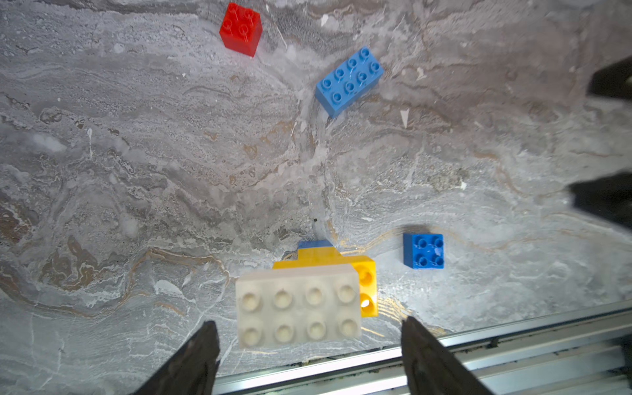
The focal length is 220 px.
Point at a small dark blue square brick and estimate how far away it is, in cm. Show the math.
Location: (422, 246)
Edges: (423, 234), (423, 268)
Span in pixels = 268 - 234 = 34 px
Physical span ~ 3.1 cm
Depth = focal length * physical span / span in pixels = 220 * 3.1 / 34 = 20.1 cm
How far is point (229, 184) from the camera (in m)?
0.227
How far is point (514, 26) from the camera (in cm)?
24.7
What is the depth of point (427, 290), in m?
0.231
